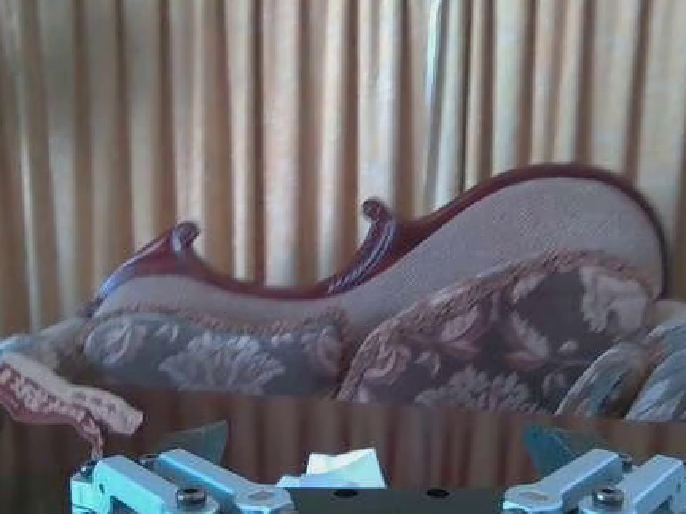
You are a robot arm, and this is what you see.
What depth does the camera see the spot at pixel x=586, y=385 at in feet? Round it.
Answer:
4 ft
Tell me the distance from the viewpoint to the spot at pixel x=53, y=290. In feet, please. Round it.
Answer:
8 ft
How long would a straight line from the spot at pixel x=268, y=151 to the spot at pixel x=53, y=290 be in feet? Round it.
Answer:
3 ft
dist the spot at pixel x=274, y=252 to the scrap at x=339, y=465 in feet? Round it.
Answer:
6 ft
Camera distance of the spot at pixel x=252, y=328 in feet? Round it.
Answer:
5 ft
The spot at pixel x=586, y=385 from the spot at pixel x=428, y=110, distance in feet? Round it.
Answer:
4 ft
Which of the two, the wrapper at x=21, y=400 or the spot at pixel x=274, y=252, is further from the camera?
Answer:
the spot at pixel x=274, y=252
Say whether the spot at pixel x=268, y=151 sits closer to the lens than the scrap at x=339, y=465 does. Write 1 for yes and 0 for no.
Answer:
0
